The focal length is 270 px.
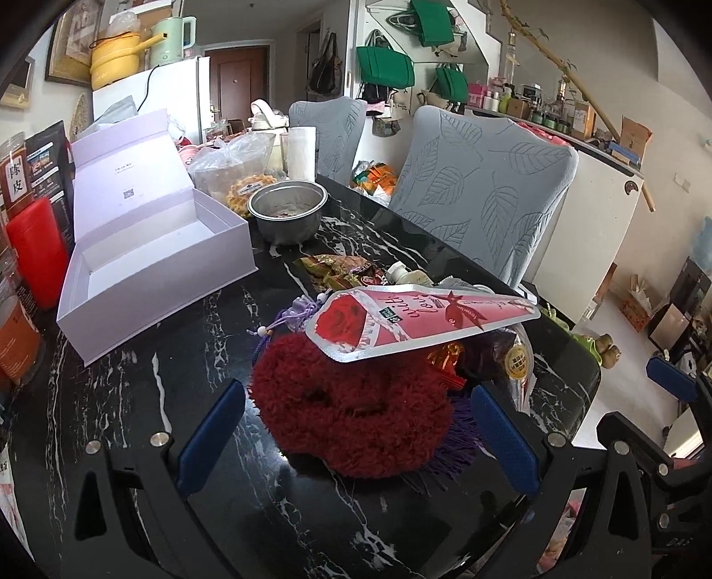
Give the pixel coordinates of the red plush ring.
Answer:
[351, 405]

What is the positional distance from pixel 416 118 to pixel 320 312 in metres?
0.669

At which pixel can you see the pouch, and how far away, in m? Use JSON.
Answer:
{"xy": [423, 319], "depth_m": 0.141}

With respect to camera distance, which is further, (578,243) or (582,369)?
(578,243)

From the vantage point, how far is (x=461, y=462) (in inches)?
5.54

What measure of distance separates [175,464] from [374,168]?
2.271 meters

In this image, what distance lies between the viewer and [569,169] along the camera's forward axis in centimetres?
33.5

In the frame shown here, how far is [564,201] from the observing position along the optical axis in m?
1.039

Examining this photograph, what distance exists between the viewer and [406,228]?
0.383 meters

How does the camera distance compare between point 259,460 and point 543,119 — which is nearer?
point 259,460

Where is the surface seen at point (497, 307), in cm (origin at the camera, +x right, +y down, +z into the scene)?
(8.9, 0.3, 15.4)

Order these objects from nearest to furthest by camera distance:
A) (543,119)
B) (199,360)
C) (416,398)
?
(416,398) → (199,360) → (543,119)

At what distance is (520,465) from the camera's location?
0.200ft

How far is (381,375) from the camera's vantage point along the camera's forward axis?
0.134 metres

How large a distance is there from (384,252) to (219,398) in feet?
0.885

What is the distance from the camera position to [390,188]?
77.45 inches

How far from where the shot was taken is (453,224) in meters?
0.564

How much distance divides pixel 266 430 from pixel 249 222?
0.303 meters

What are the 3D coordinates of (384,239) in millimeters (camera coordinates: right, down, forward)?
(39, -81, 350)
